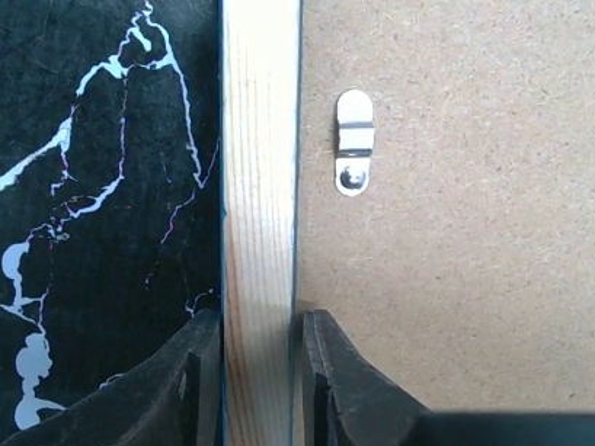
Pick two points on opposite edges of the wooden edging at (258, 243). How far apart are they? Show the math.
Real size ≈ 1.7 cm
Endpoints: (223, 244), (296, 243)
Size in the image = √((296 - 223)² + (244 - 243)²) = 73 px
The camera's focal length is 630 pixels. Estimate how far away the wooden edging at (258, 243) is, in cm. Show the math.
Distance from the camera = focal length × real size / size in the image = 630 × 1.7 / 73 = 14.7 cm
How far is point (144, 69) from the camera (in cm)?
13.9
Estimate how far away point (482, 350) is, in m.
0.167
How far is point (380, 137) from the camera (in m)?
0.145
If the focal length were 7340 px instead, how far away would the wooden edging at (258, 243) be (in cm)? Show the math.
Distance from the camera = focal length × real size / size in the image = 7340 × 1.7 / 73 = 170.9 cm
